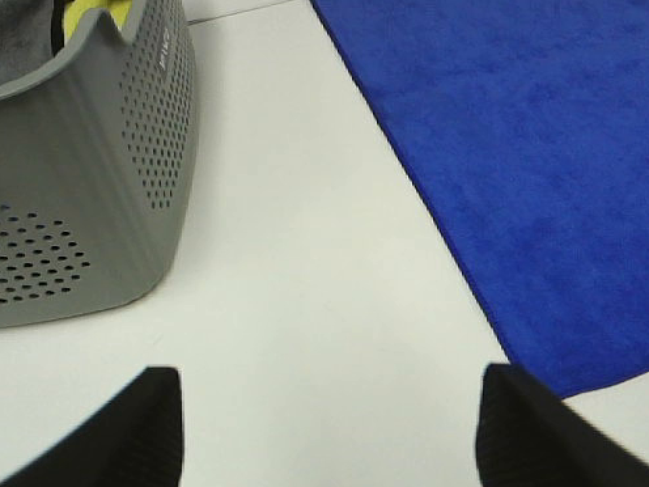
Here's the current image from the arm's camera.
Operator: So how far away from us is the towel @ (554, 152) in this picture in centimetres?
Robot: 51.4 cm
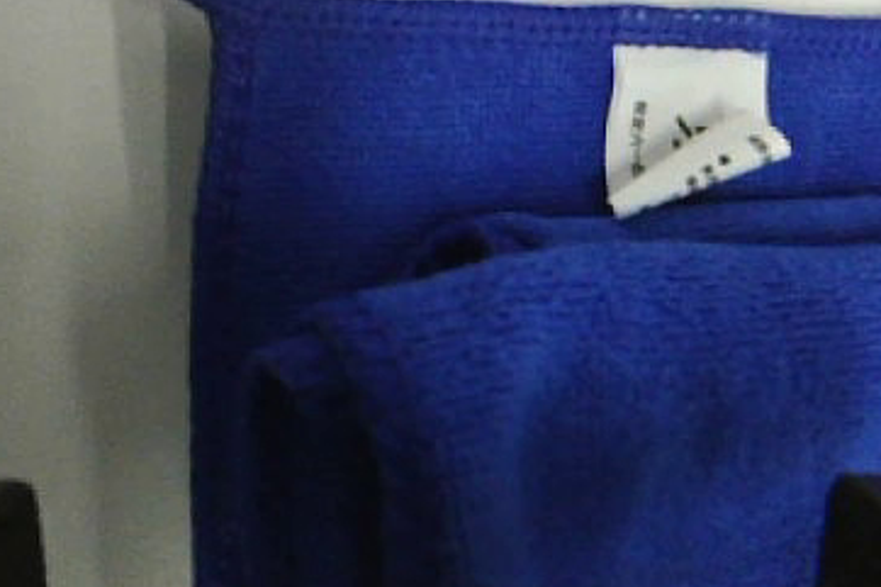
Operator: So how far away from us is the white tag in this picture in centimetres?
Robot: 17.3 cm
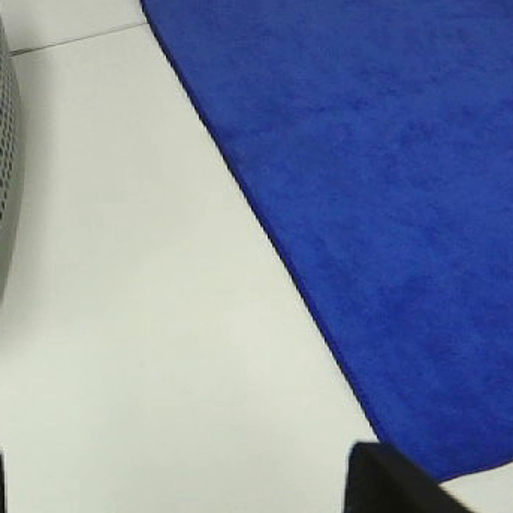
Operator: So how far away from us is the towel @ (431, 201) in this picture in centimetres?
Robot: 51.4 cm
